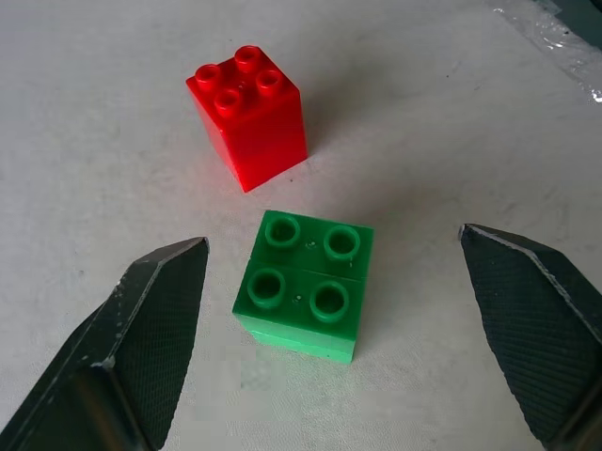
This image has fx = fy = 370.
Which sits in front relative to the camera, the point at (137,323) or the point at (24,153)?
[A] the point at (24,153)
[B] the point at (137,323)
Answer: [B] the point at (137,323)
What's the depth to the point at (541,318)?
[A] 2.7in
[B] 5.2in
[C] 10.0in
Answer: [A] 2.7in
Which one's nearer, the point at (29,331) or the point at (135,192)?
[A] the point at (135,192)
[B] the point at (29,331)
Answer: [B] the point at (29,331)
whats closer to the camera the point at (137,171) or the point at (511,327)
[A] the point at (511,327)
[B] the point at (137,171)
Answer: [A] the point at (511,327)
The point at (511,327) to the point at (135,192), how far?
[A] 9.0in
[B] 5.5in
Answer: [B] 5.5in
